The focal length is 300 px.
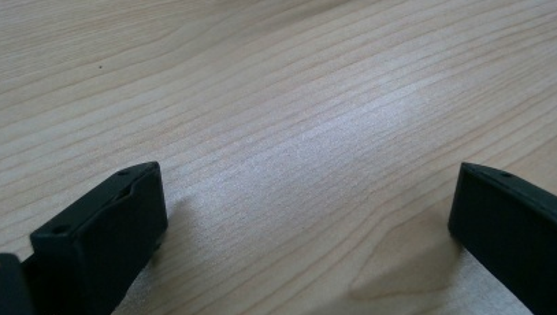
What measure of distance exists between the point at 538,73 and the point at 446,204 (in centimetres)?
7.9

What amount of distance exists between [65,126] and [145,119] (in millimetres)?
32

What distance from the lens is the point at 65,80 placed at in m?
0.125

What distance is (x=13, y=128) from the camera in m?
0.115

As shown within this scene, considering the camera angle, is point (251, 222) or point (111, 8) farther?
point (111, 8)

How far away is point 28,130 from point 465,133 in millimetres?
171

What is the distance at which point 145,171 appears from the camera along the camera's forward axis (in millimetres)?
79

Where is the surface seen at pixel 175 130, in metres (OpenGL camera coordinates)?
(-0.040, 0.010, -0.115)

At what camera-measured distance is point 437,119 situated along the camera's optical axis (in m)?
0.117

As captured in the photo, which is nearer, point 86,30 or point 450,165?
point 450,165

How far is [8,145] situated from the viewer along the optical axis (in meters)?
0.112

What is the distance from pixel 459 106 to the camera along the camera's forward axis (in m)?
0.120

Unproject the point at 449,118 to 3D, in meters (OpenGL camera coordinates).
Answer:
(0.068, 0.015, -0.117)

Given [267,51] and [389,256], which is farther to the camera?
[267,51]

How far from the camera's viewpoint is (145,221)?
0.077 meters

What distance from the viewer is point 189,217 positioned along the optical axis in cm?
10.1

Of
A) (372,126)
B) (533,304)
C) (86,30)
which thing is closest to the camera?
(533,304)

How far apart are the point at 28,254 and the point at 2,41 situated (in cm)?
10.3

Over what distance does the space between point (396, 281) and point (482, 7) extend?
0.456 ft

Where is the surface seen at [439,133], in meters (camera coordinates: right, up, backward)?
(0.062, 0.009, -0.115)

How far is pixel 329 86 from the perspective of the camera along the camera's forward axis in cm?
12.4

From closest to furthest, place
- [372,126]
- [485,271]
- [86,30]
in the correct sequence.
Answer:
[485,271], [372,126], [86,30]
